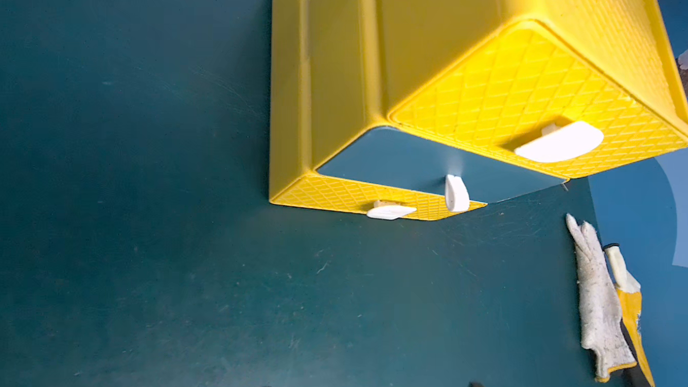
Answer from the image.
Is the small white knob located at [458, 198] positioned less than 20 cm from the arm's fingertips?
Yep.

